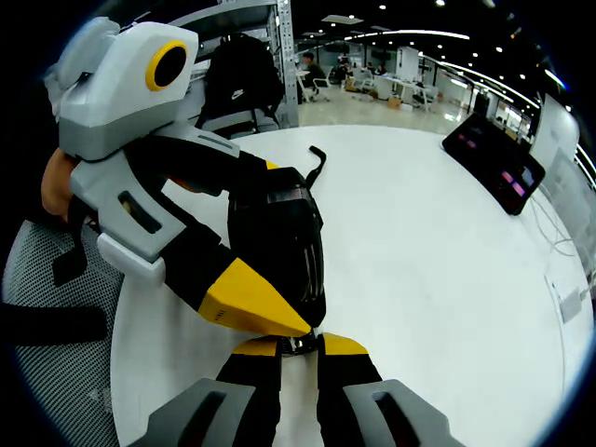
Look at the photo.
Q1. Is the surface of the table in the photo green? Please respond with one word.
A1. No

Q2. Given the tape measure at pixel 293,209 and the point at 412,361, return the one closer to the camera. Reply in plain English.
A2. The tape measure at pixel 293,209, I think.

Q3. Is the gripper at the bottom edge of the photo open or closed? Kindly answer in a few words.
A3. Slightly open.

Q4. From this vantage point, how far off is the point at 428,250? No need to be exact. Reply in plain English.
A4. I'd say 164 millimetres.

Q5. From the camera, how far is the point at 388,265? No need to be exact. Reply in plain English.
A5. I'd estimate 157 millimetres.

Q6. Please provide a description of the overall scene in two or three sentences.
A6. A white table with a curved edge occupies most of the view, with gripper jaws tipped in yellow at the bottom and another grey, black and yellow gripper device reaching in from the left, next to a dark object. A black device with a lit display rests at the right of the table. Beyond the table is a spacious office with desks, chairs, ceiling lights and a seated person, and a dark bag sits on a shelf at the upper left.

